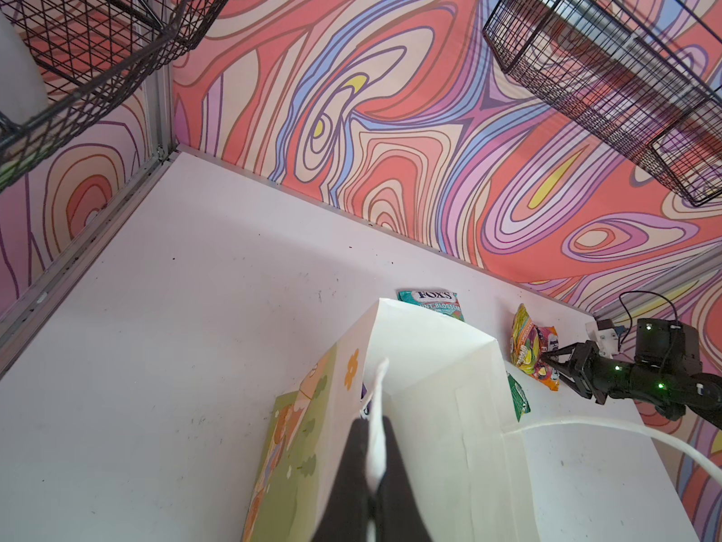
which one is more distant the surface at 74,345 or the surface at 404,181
The surface at 404,181.
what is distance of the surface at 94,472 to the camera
303 mm.
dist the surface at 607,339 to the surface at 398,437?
525 mm.
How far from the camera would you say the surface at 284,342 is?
453 mm.
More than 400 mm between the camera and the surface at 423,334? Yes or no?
No.
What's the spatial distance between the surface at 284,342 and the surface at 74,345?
237 mm.
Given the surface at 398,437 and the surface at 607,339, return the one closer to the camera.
The surface at 398,437.
